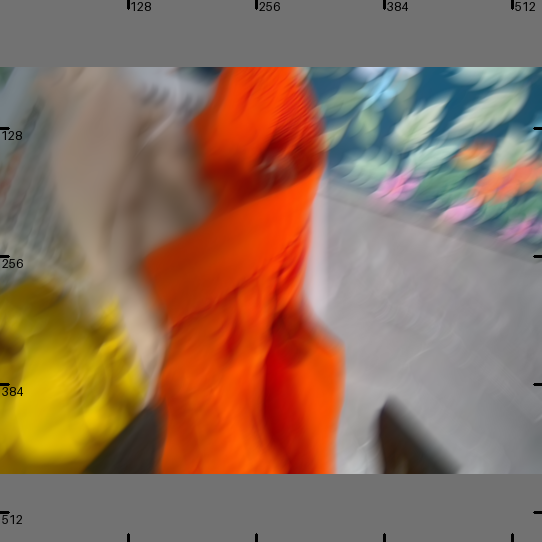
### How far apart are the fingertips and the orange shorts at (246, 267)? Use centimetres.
11.6

